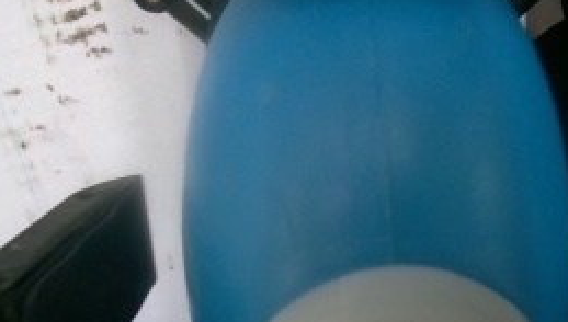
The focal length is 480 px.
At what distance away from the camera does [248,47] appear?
9.3cm

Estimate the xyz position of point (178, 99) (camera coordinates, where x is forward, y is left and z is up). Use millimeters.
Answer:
(277, 59, 35)

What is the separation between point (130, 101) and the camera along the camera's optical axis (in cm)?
28.1

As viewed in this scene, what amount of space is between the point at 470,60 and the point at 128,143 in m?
0.24

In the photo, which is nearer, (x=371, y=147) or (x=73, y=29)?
(x=371, y=147)

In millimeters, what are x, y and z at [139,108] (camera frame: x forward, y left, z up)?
(282, 82, 30)

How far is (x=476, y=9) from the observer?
0.292 ft

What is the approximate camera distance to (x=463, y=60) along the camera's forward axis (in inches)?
3.33

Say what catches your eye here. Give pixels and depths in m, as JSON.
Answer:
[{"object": "bottle", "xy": [373, 136], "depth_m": 0.083}]

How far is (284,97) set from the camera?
87 mm

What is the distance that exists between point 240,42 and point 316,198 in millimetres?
35

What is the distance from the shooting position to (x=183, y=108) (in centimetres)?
27.8

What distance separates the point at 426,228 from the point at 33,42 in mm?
267

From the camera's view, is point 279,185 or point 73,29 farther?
point 73,29

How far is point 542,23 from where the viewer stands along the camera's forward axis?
41.2 centimetres

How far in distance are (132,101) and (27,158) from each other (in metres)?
0.08

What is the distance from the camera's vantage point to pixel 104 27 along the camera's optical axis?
27.1 cm

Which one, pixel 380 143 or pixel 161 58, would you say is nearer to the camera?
pixel 380 143
